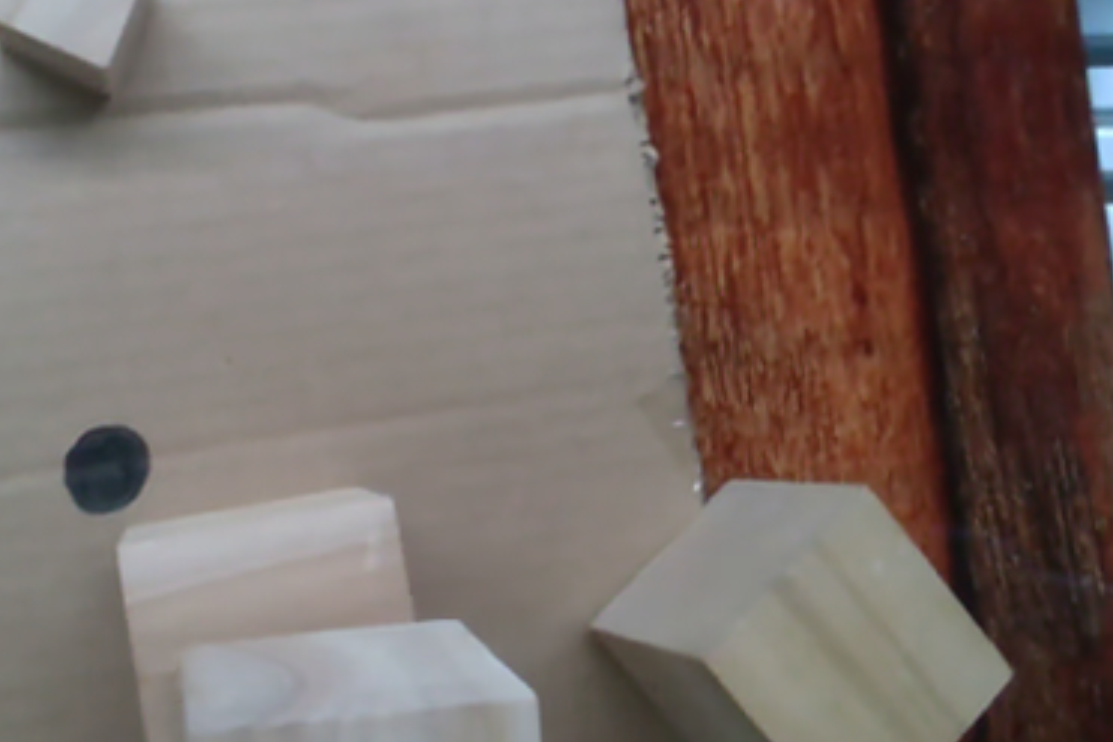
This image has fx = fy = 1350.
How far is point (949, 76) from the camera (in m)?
0.384
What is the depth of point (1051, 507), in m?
0.388
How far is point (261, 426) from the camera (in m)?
0.348
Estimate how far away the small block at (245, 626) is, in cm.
28.8
